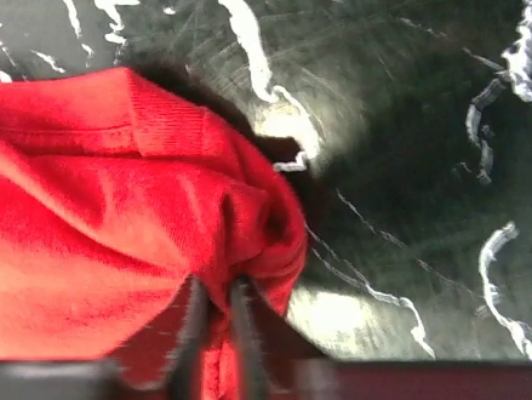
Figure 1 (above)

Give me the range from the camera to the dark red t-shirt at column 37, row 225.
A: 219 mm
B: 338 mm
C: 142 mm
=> C
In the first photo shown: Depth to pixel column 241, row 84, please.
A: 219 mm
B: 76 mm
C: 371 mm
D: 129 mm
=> D
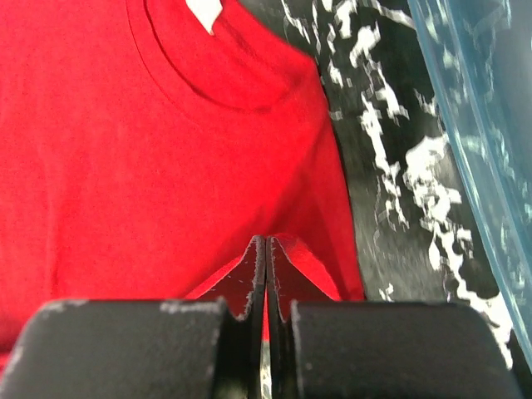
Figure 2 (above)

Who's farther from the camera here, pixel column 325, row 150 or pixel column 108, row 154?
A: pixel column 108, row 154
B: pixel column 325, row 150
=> A
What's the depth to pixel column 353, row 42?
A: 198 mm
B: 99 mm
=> A
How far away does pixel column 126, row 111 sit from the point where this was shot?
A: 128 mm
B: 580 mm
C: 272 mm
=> C
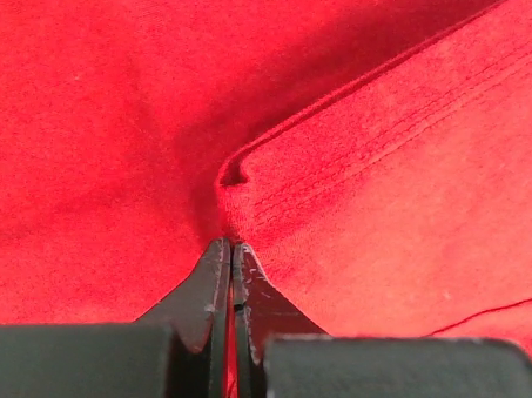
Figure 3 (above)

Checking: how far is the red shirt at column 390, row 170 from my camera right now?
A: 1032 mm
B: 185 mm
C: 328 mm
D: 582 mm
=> B
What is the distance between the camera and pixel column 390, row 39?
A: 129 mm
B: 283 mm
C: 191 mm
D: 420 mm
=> C
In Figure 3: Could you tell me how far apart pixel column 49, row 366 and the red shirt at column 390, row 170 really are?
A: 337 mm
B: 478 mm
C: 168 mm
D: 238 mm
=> C
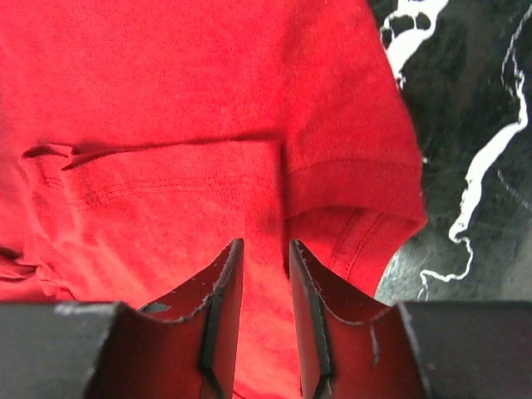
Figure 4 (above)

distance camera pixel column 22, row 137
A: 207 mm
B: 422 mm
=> A
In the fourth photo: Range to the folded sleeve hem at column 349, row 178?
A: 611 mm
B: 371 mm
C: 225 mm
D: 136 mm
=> D
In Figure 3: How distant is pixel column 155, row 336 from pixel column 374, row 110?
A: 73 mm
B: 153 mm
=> B
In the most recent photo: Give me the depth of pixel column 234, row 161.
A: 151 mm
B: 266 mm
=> A
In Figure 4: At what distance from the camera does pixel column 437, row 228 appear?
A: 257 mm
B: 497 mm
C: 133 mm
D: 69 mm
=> C
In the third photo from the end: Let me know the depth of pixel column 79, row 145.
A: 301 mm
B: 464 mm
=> A
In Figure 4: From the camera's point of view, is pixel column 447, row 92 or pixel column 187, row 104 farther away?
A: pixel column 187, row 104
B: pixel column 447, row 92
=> A
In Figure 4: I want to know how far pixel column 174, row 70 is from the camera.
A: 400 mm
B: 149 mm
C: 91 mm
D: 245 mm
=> B
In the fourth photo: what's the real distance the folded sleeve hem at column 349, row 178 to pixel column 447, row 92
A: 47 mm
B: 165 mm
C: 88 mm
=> A
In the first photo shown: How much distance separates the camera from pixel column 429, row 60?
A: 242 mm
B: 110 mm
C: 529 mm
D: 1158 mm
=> B
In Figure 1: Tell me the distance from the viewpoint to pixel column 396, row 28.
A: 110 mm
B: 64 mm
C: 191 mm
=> A
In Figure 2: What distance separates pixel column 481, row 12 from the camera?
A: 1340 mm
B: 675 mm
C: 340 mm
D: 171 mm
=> D
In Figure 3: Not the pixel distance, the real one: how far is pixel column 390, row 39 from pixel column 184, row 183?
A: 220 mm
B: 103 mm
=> B
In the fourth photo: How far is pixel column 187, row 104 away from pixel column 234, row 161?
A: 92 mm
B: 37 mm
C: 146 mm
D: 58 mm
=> B
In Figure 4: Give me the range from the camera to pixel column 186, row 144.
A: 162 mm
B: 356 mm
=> A
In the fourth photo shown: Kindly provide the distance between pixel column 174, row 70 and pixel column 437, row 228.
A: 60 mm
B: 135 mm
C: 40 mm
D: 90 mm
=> B
